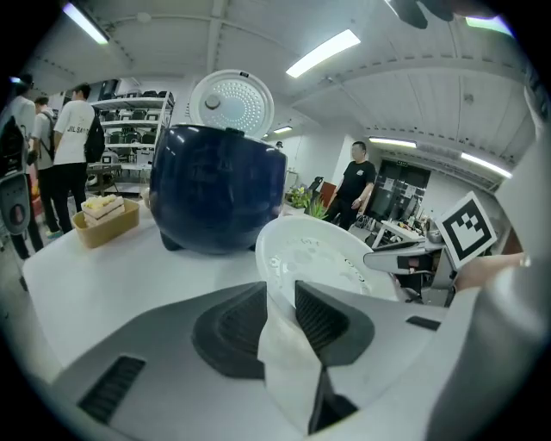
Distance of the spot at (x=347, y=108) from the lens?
Approximately 230.8 cm
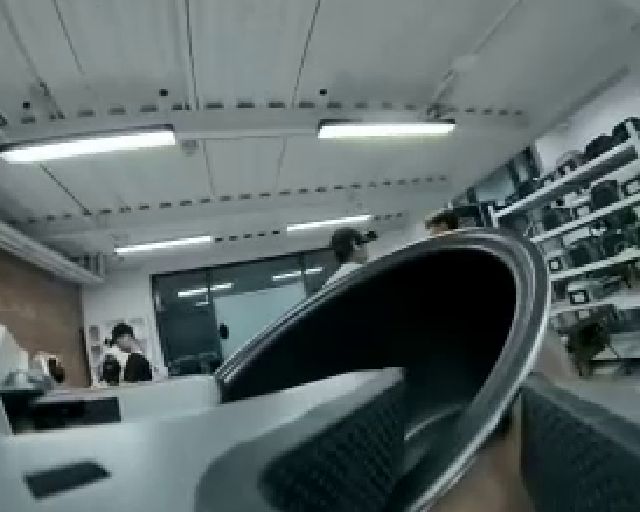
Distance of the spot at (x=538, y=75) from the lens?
Approximately 255.1 cm
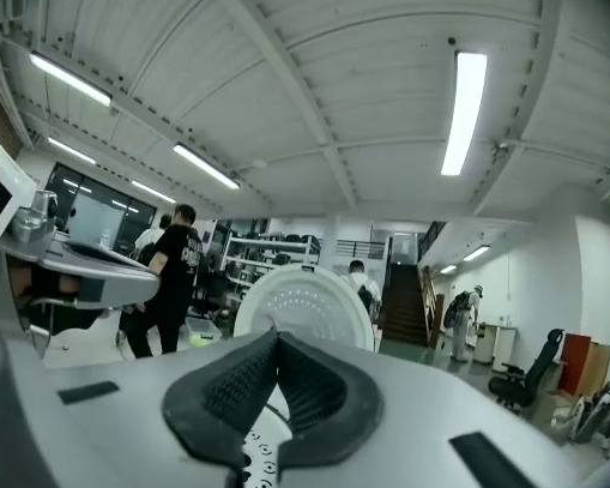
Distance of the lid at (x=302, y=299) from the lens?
Approximately 32.2 cm
